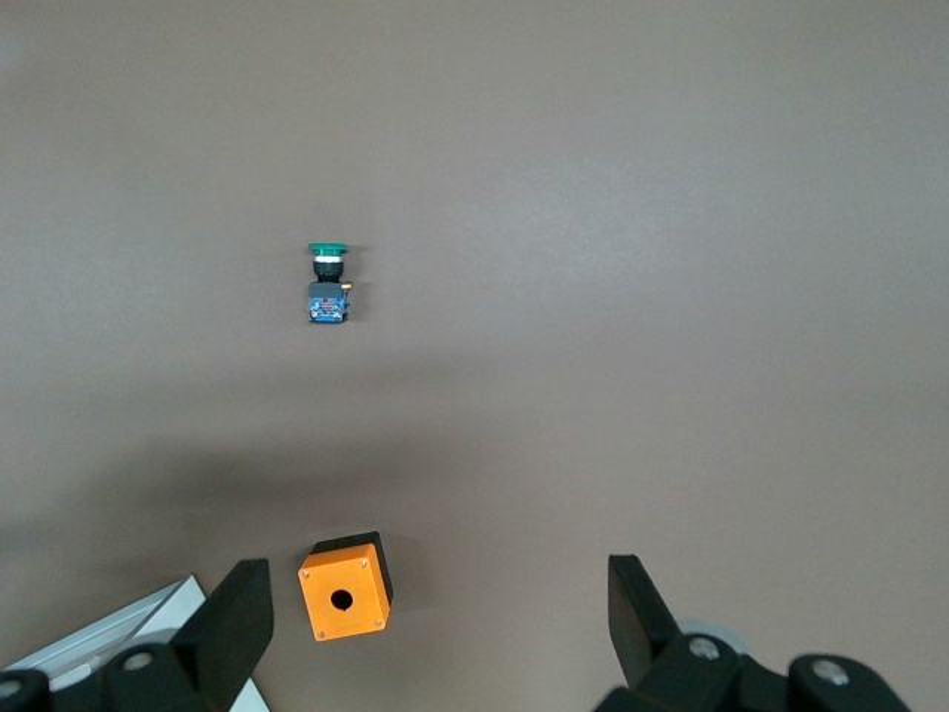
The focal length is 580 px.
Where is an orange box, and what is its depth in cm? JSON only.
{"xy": [344, 574], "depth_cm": 56.5}
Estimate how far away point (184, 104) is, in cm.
57.0
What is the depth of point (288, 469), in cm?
61.8
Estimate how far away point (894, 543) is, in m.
0.62
